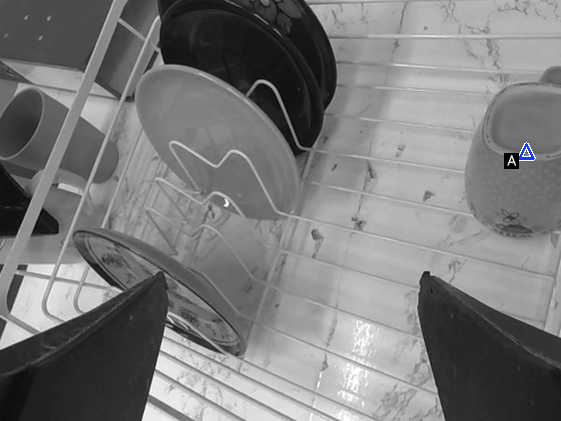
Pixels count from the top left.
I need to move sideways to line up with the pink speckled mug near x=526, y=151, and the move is 0.112 metres to the right.
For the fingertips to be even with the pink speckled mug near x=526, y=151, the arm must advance 0.081 metres.
